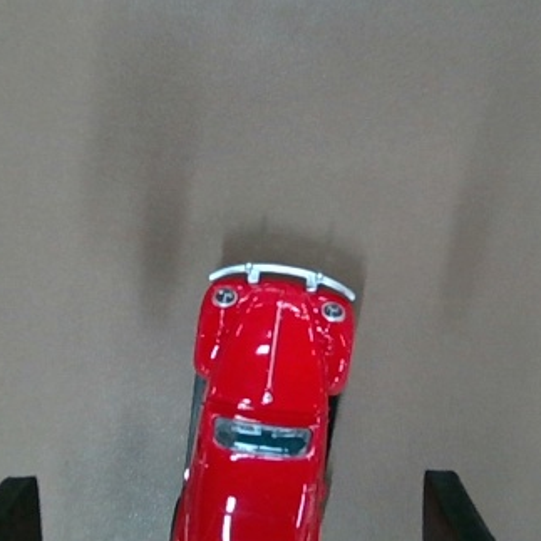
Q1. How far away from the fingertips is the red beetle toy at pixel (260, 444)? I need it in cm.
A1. roughly 1.6 centimetres

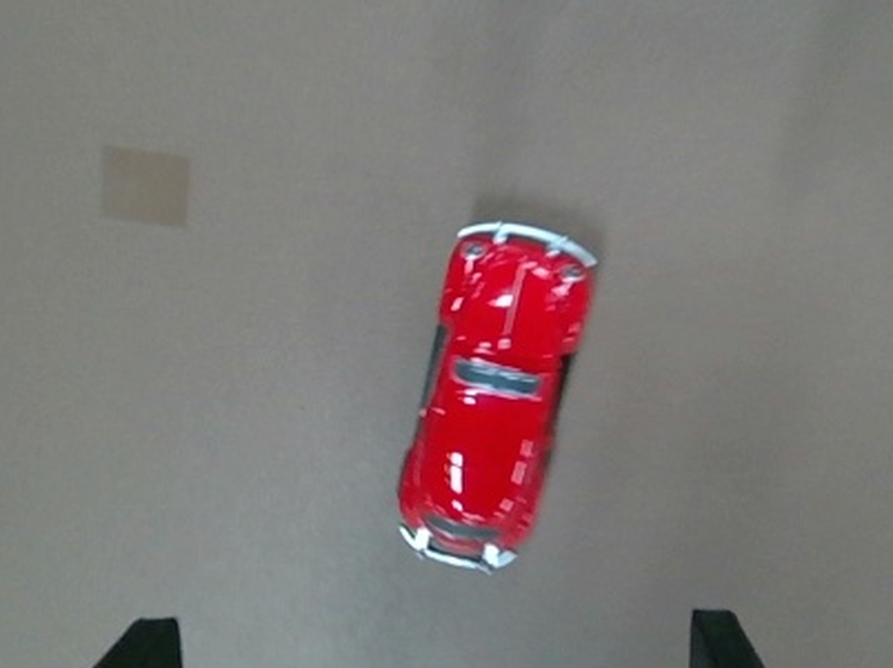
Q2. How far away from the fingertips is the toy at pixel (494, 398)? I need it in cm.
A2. roughly 10.1 centimetres

